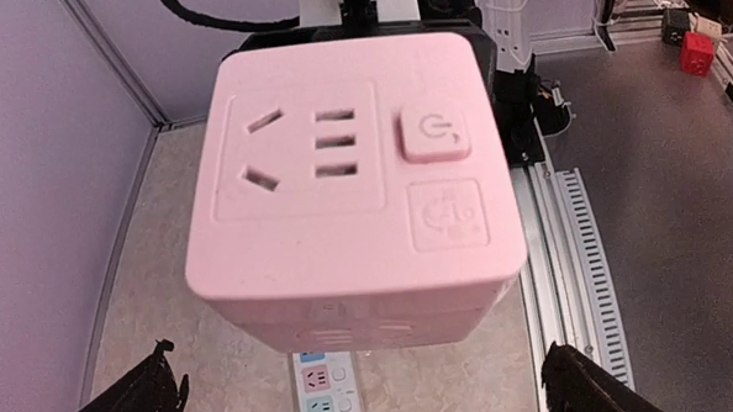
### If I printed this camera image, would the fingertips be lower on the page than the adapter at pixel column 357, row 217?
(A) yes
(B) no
A

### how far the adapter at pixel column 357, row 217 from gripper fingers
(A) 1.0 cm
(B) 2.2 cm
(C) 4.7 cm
C

